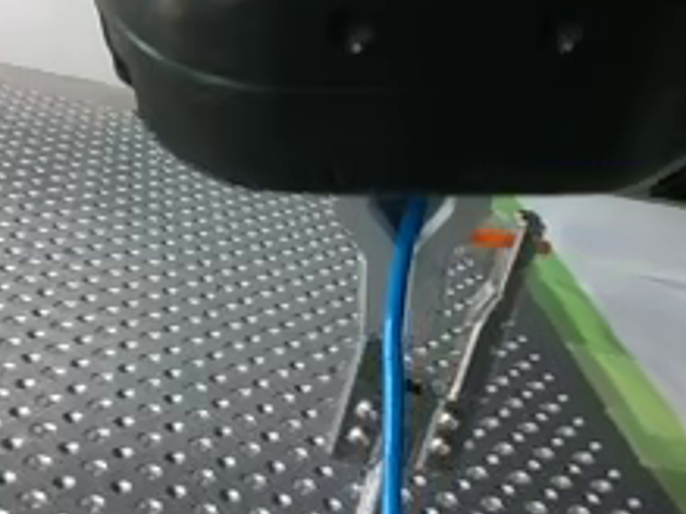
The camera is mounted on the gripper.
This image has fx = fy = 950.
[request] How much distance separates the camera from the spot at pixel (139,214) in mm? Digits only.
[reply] 572
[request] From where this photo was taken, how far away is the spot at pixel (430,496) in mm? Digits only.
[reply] 385
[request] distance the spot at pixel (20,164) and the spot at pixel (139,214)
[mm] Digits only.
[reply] 91
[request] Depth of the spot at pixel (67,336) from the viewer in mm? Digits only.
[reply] 428
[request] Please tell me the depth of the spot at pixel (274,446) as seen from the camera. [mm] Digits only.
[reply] 390
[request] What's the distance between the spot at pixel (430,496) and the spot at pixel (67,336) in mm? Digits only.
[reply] 177
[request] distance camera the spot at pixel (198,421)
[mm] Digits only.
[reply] 393
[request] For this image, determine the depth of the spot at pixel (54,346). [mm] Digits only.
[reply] 420
